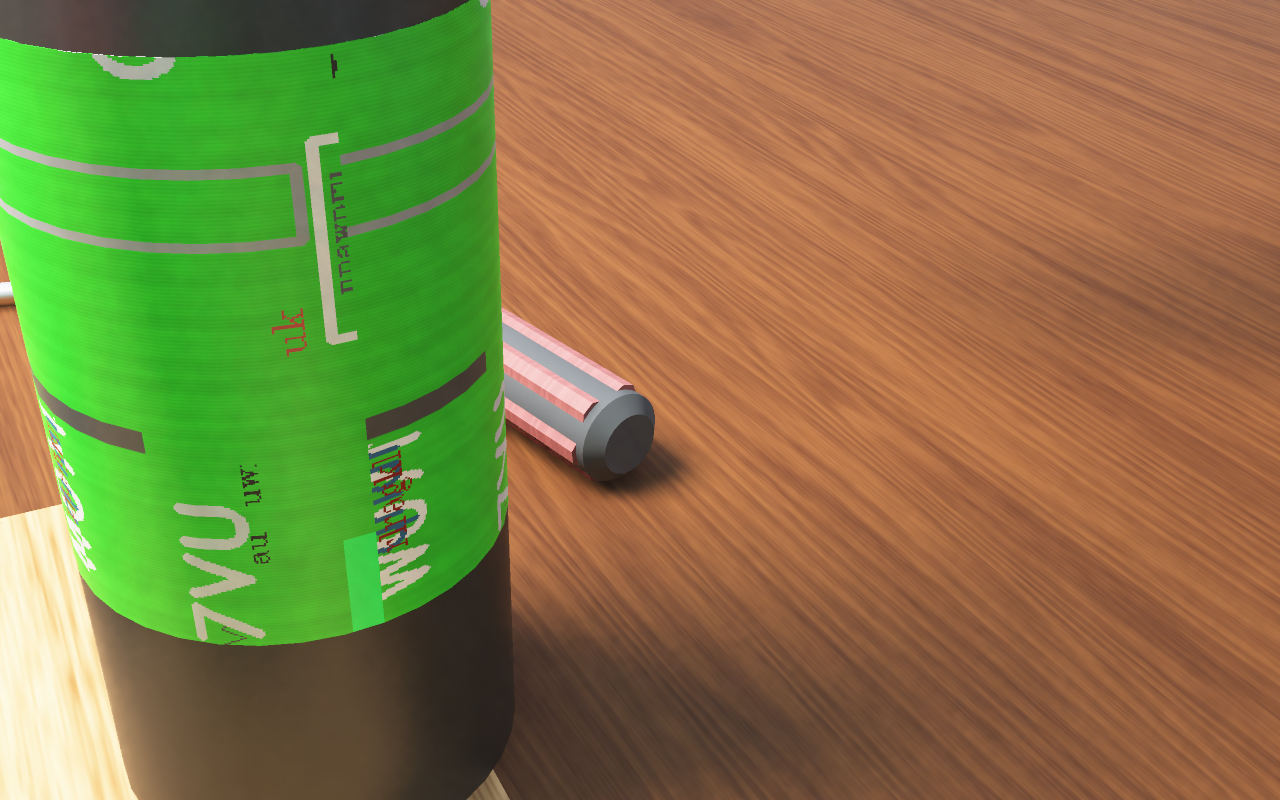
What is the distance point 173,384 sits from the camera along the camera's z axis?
16.0cm

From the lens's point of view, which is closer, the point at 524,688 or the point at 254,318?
the point at 254,318

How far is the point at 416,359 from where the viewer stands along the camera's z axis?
0.554ft

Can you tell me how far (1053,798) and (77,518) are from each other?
0.471ft

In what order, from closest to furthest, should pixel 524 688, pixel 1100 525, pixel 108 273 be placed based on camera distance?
pixel 108 273 < pixel 524 688 < pixel 1100 525

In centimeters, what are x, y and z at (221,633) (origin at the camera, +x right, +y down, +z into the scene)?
(-5.2, 2.9, 17.8)

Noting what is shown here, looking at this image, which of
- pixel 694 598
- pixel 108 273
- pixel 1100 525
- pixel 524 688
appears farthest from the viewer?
pixel 1100 525

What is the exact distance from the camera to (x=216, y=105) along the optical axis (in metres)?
0.143

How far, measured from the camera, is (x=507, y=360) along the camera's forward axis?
11.28 inches

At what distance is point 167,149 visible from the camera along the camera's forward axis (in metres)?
0.145

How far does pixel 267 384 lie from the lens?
0.525ft

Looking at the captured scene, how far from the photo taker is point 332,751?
7.50 inches

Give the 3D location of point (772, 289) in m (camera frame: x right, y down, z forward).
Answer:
(0.033, -0.027, 0.355)

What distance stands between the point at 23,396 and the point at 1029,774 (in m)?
0.217

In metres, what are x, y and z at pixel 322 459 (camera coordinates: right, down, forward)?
(-0.037, 0.007, 0.167)

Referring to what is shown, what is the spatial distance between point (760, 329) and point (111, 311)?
200 millimetres

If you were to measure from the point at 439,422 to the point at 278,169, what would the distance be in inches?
1.59

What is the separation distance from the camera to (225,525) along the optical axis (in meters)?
0.169

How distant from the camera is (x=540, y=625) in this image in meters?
0.245

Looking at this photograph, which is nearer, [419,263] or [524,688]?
[419,263]

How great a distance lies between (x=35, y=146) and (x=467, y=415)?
5.9 cm

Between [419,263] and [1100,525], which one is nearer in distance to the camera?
[419,263]

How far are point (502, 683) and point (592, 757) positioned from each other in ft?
0.063
